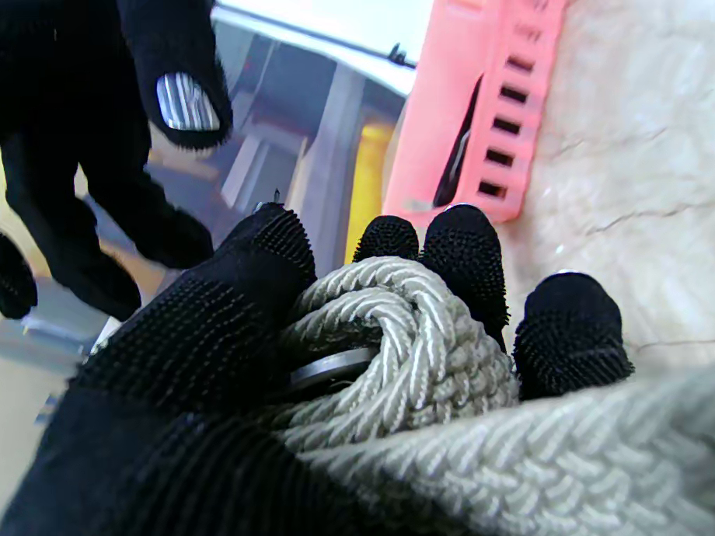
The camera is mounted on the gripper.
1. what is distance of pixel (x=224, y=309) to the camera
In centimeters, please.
Somewhere near 7.4 centimeters.
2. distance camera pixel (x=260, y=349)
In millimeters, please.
It's 76 millimeters away.
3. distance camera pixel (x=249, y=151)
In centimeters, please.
Its depth is about 74.9 centimeters.
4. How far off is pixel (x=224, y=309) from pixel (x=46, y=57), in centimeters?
roughly 13.0 centimeters
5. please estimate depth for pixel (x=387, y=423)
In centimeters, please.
Roughly 7.0 centimeters from the viewpoint.
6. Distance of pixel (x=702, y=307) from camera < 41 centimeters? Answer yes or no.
yes
